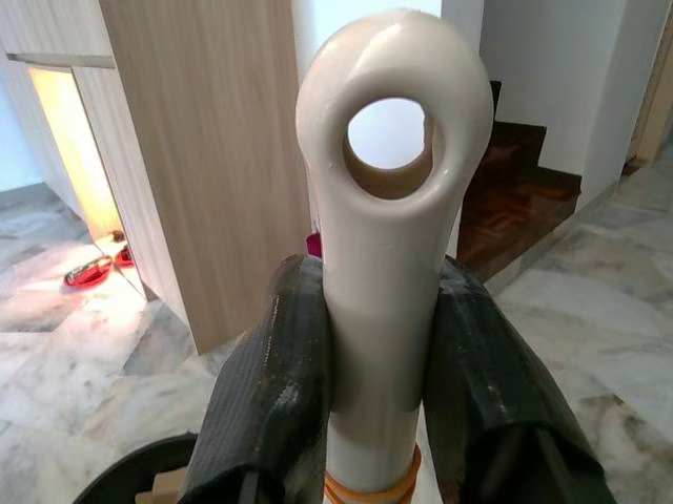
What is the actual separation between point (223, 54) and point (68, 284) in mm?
1013

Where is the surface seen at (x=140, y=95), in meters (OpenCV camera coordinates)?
(-0.416, -0.322, 0.872)

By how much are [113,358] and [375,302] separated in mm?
1300

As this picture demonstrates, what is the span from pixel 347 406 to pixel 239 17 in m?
1.063

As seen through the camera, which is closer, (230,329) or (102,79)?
(102,79)

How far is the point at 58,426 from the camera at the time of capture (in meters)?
0.981

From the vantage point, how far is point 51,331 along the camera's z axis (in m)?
1.279

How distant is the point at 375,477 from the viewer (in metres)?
0.092

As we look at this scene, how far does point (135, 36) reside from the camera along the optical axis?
83.6 centimetres

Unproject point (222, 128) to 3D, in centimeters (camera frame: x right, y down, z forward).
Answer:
(-28.3, -29.1, 100.8)

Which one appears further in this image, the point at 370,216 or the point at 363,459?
the point at 363,459

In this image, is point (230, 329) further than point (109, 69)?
Yes

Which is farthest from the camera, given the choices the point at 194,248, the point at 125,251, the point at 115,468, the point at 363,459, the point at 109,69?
the point at 125,251

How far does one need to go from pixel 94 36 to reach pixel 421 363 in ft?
3.469

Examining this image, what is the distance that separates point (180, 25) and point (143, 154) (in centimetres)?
28.1

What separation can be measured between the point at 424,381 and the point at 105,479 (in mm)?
686

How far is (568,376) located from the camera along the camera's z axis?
1046mm

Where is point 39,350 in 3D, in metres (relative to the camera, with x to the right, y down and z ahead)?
(-0.867, 0.286, 1.207)

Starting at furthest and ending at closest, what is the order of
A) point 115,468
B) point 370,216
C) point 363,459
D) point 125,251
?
1. point 125,251
2. point 115,468
3. point 363,459
4. point 370,216

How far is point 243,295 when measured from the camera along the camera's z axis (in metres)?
1.200

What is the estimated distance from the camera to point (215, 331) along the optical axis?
3.844ft

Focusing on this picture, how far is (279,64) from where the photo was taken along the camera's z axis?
105.6cm

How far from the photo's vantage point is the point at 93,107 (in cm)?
105.1
